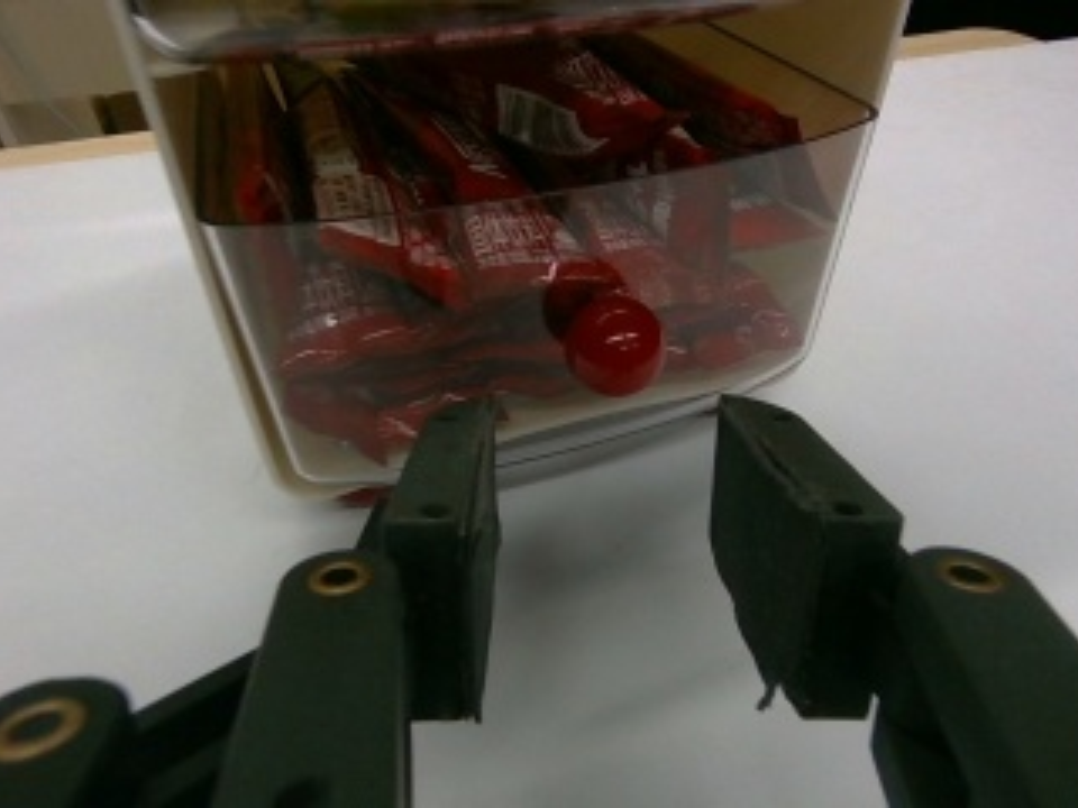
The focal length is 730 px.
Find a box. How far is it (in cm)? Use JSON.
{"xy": [631, 311], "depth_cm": 12.3}
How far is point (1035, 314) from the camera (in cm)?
22.8
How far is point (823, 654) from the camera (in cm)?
7.6
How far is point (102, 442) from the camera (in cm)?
19.0
